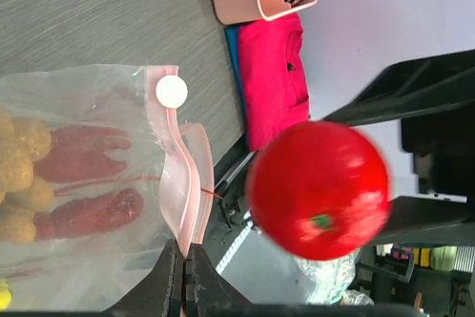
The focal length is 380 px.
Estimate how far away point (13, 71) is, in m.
0.36
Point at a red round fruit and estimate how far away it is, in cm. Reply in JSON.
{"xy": [319, 182], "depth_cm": 17.8}
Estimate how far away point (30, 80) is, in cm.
36.4
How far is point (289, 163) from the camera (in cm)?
18.6
